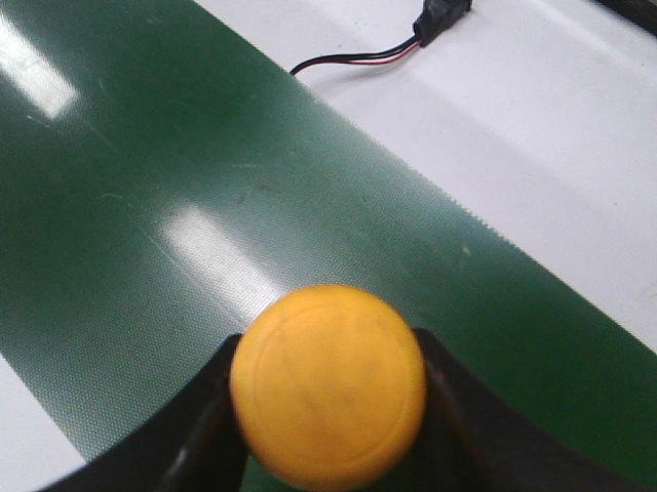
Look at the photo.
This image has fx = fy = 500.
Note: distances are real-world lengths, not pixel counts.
Query: How far apart, point to point, are the point at x=612, y=22 and the point at x=374, y=287? Reply in plain English.
Result: In the real scene, the point at x=612, y=22 and the point at x=374, y=287 are separated by 23 cm, point to point.
Query: Pick the farther one: the point at x=304, y=398 or the point at x=612, y=22. Reply in plain English.
Result: When the point at x=304, y=398 and the point at x=612, y=22 are compared by camera distance, the farther is the point at x=612, y=22.
Query: camera to the point at x=493, y=22 distance pls
Reply in plain English.
Result: The point at x=493, y=22 has a depth from the camera of 29 cm.
Query: distance from the point at x=541, y=44 to the point at x=493, y=22? Reply in plain English.
Result: The estimated distance from the point at x=493, y=22 to the point at x=541, y=44 is 3 cm.
Query: Okay, how far behind the point at x=374, y=287 does the point at x=414, y=37 sit? Reply in plain English.
Result: How much farther the point at x=414, y=37 is than the point at x=374, y=287 from the camera: 11 cm.
